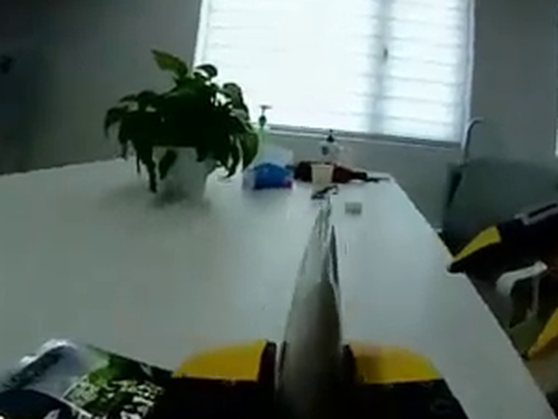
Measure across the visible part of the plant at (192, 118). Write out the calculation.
Actual span ≈ 27.7 cm
Opposite edges: (149, 175), (218, 85)
Span in pixels = √((218 - 149)² + (175 - 85)²) = 113 px
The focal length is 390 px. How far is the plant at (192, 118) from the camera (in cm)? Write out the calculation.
Distance = focal length · actual span / span in pixels = 390 · 27.7 / 113 = 95.6 cm
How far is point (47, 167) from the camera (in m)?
2.639
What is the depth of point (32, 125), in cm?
263.3
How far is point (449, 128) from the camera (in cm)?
235.8
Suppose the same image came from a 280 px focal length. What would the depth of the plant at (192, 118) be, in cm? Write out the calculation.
Distance = focal length · actual span / span in pixels = 280 · 27.7 / 113 = 68.6 cm
